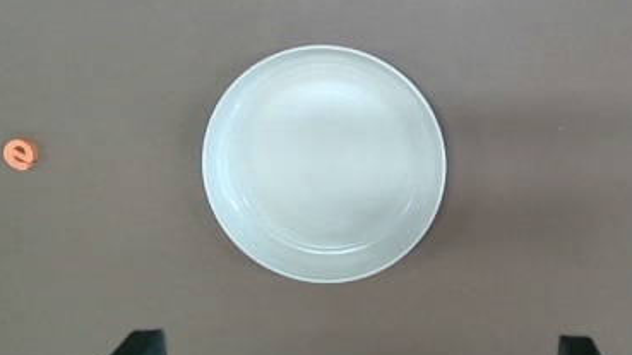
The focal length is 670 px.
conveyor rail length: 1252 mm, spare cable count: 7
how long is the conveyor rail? The conveyor rail is 1252 mm long.
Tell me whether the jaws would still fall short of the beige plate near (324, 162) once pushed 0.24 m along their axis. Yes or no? yes
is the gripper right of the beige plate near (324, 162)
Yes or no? yes
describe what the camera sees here An empty pale round plate sits on a plain grey-brown surface with a small orange letter e to its left and two dark gripper tips at the bottom edge.
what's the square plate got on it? Nothing, and the plate is round.
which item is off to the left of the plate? The small orange letter e.
